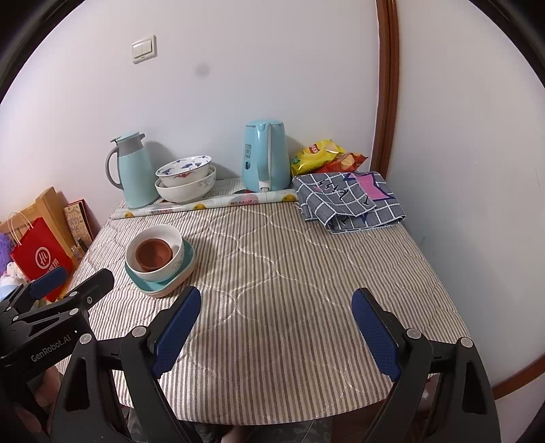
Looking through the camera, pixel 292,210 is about 54.8 cm away.
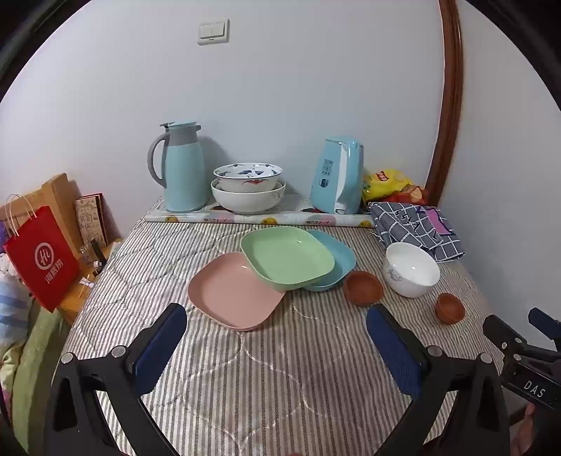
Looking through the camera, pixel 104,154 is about 53.2 cm away.
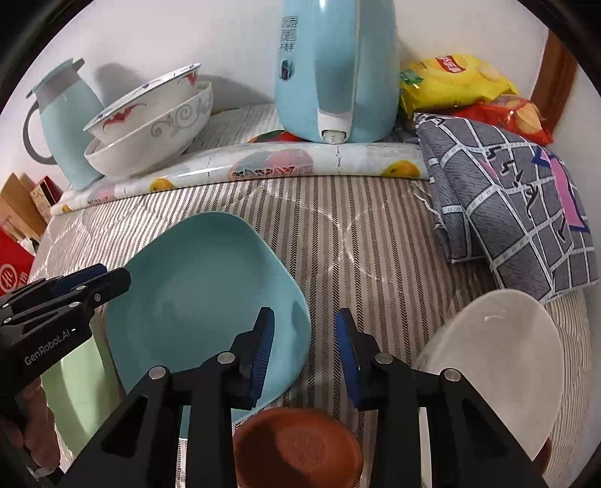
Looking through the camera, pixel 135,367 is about 12.1 cm away.
